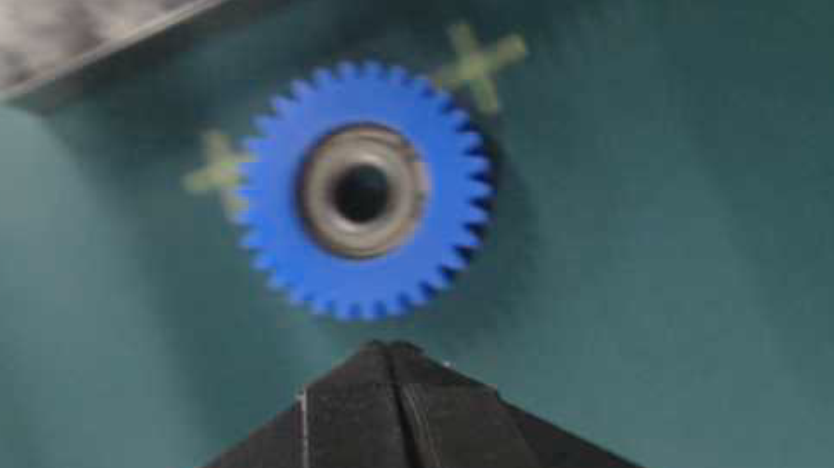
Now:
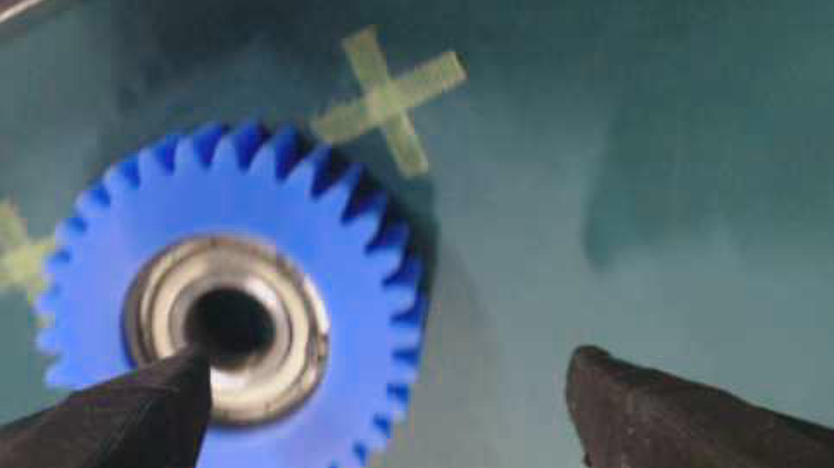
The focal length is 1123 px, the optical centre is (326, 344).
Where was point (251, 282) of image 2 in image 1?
[378, 164]
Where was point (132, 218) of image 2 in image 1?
[307, 116]
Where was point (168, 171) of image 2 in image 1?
[330, 82]
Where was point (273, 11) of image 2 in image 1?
[407, 8]
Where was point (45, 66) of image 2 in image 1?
[260, 41]
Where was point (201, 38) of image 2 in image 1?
[360, 24]
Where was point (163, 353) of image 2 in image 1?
[314, 212]
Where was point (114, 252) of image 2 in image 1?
[293, 139]
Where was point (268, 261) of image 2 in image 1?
[391, 149]
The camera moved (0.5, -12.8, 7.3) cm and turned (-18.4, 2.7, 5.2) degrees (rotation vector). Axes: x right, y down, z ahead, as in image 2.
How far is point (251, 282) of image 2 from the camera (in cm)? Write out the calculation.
In image 1: (378, 164)
Lens distortion: small
With the camera's turn undone = (378, 164) rotated by (18.4, -2.7, -5.2) degrees = (291, -242)
Disparity in y = -242 − 282 = -524 px
Pixels from centre = -242 − 344 = -586 px
Depth = (focal length × move down − pixels from centre × move ahead) ÷ disparity = (1123 × (-12.8) − (-586) × 7.3) ÷ (-524) = (-14374.4 − (-4277.8)) ÷ (-524) = -10096.6 ÷ (-524) = 19.3 cm
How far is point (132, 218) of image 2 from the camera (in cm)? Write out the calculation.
In image 1: (307, 116)
Lens distortion: small
With the camera's turn undone = (307, 116) rotated by (18.4, -2.7, -5.2) degrees = (206, -296)
Disparity in y = -296 − 218 = -514 px
Pixels from centre = -296 − 344 = -640 px
Depth = (focal length × move down − pixels from centre × move ahead) ÷ disparity = (1123 × (-12.8) − (-640) × 7.3) ÷ (-514) = (-14374.4 − (-4672)) ÷ (-514) = -9702.4 ÷ (-514) = 18.9 cm
